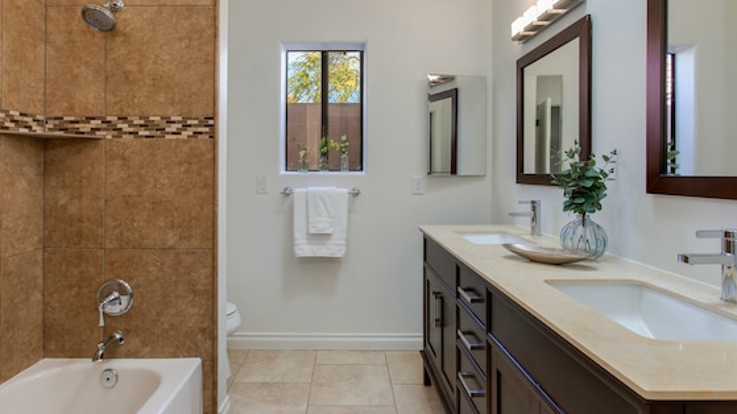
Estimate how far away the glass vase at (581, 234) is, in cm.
136.9
